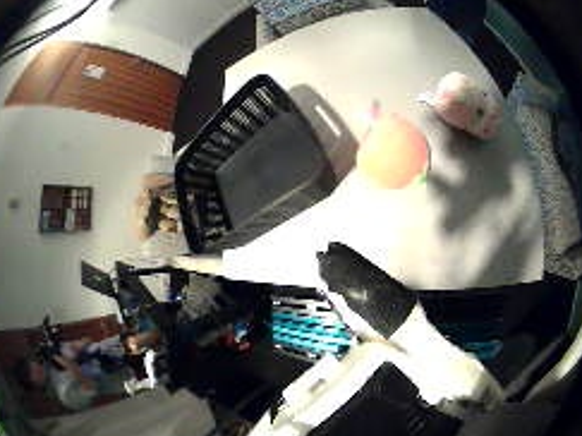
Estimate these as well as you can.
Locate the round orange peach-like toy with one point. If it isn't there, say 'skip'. [393, 147]
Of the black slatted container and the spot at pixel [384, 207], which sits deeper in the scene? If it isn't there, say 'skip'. black slatted container
